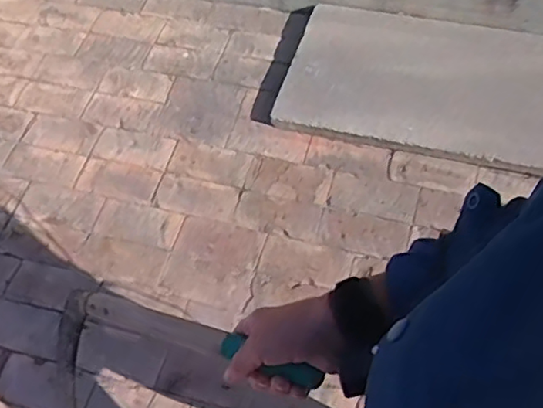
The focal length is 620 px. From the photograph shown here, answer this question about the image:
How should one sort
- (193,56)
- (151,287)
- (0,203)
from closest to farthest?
1. (151,287)
2. (0,203)
3. (193,56)

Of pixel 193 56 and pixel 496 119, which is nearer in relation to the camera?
pixel 496 119

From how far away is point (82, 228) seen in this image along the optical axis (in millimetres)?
1729

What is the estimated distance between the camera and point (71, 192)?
5.855 ft

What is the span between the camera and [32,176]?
1.82 meters

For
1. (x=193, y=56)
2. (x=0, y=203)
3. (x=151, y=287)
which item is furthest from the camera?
(x=193, y=56)

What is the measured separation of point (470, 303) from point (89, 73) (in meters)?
1.93

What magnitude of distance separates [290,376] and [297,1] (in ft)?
5.78

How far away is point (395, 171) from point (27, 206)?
1043 millimetres

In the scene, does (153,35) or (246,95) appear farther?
(153,35)

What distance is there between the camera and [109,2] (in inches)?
85.44

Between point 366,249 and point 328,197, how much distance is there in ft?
0.60

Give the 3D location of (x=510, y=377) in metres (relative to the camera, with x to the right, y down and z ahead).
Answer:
(0.096, 0.070, 0.248)

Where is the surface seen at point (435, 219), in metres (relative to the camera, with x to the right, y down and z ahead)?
(0.438, 0.040, 1.646)

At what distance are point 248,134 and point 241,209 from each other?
26.4cm

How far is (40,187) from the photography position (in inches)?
70.92

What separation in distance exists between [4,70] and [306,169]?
1.05 meters

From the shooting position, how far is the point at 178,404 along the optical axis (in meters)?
1.45

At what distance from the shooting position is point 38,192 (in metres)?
1.79

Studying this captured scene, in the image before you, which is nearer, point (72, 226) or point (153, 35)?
point (72, 226)

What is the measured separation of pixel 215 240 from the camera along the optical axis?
1.67m

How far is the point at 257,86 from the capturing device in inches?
76.69

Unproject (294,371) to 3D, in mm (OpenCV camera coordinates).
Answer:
(19, 141, 525)
